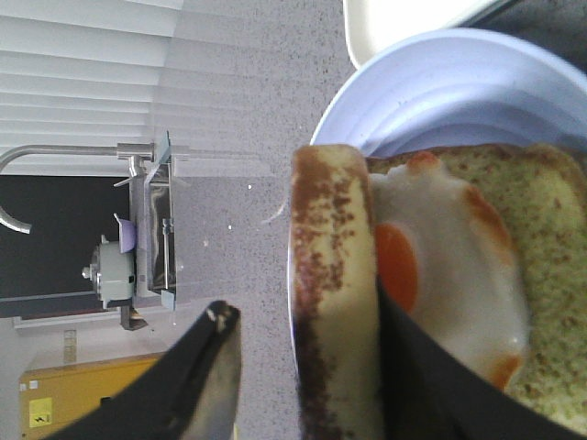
**Question:** Measure how far the point at (441, 365) and the point at (548, 294) are from each other.
1. 0.037 m
2. 0.059 m
3. 0.094 m
4. 0.023 m
**Answer:** 2

**Question:** please estimate depth for the point at (359, 192)
1. 0.067 m
2. 0.161 m
3. 0.104 m
**Answer:** 3

**Question:** What depth would a depth sensor at the camera report for the point at (274, 238)?
1. 0.377 m
2. 0.173 m
3. 0.079 m
4. 0.036 m
**Answer:** 1

